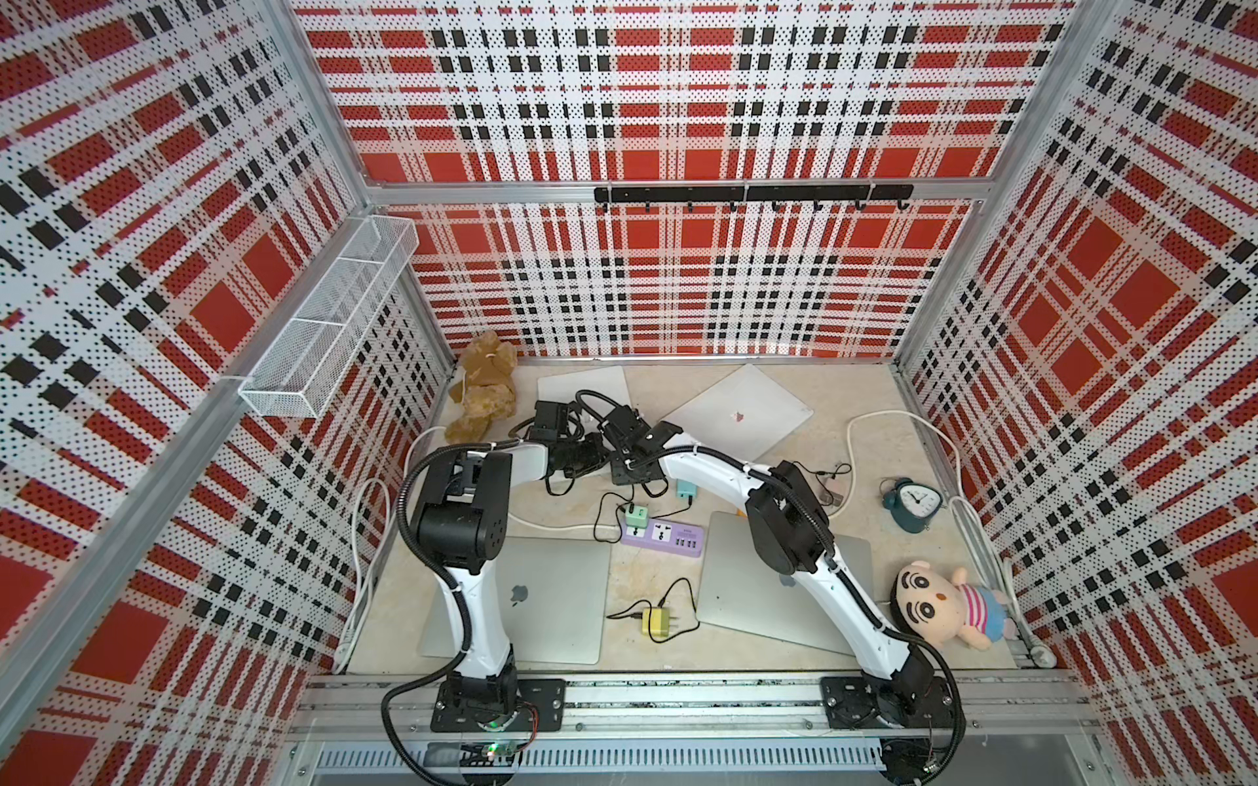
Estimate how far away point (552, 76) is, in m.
0.777
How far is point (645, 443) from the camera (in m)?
0.769
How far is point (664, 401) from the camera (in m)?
1.150
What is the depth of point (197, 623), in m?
0.592
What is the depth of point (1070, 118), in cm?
77.3
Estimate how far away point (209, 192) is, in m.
0.611
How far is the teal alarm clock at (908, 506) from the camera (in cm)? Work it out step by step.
Edges: (902, 530), (913, 482)
Actual size ≈ 10.0 cm
Size in the image = sqrt((913 - 902)^2 + (530 - 482)^2) = 49 px
Focal length ≈ 480 px
Depth = focal length * actual size / size in the image = 480 * 10.0 / 49 = 98.0 cm
